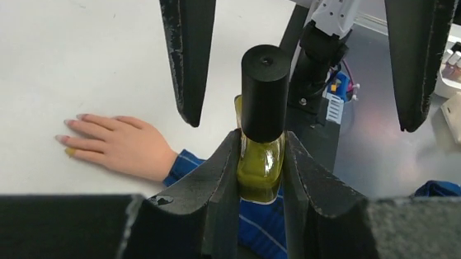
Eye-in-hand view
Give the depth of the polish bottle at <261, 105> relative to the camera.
About 99 millimeters
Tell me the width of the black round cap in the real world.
About 14 millimeters
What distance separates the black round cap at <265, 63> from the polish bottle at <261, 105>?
About 13 millimeters
